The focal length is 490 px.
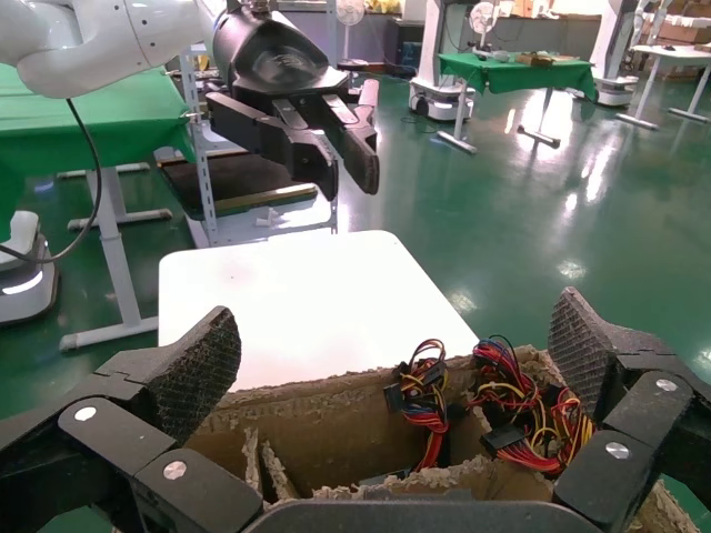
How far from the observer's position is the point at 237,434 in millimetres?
449

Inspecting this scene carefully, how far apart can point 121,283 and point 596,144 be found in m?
4.078

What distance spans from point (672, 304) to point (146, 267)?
2.488m

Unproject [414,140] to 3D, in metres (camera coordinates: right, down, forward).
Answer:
(0.511, -1.084, 4.176)

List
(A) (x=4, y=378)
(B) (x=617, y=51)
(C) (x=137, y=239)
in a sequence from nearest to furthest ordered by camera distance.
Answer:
(A) (x=4, y=378), (C) (x=137, y=239), (B) (x=617, y=51)

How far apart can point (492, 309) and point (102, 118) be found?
1716 mm

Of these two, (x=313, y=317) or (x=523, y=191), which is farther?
(x=523, y=191)

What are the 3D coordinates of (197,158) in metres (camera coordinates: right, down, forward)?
(-0.506, -0.346, 1.553)

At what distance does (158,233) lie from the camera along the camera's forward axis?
250.5 cm

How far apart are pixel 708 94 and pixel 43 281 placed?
24.940 ft

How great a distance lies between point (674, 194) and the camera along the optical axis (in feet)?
11.217

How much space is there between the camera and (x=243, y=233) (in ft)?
5.966

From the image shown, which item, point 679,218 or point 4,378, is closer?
point 4,378

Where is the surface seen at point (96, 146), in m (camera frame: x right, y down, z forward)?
(-0.735, -0.341, 1.373)

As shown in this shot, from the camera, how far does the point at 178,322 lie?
954 millimetres

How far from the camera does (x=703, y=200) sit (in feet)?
11.027

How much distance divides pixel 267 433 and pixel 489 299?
1.964m

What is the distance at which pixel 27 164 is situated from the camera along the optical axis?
1340 millimetres

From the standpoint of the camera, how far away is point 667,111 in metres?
5.419

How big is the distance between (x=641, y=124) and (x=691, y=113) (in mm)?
958

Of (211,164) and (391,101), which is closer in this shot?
(211,164)

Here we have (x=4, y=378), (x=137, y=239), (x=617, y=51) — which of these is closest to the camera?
(x=4, y=378)

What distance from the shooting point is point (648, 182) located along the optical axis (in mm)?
3585
